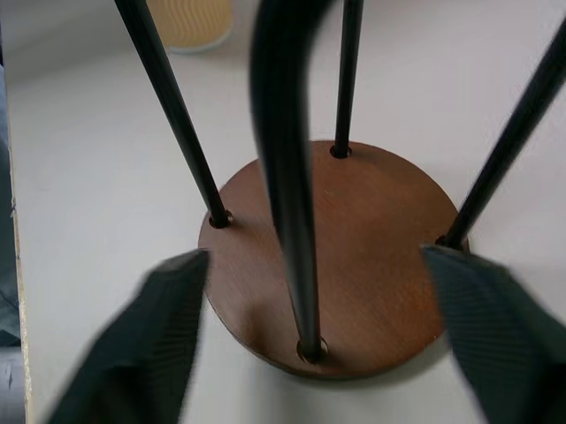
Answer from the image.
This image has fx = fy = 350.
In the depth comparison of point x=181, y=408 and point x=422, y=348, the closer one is point x=181, y=408.
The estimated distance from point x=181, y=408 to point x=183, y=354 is 13 millimetres.
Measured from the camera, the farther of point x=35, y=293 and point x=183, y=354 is point x=35, y=293.
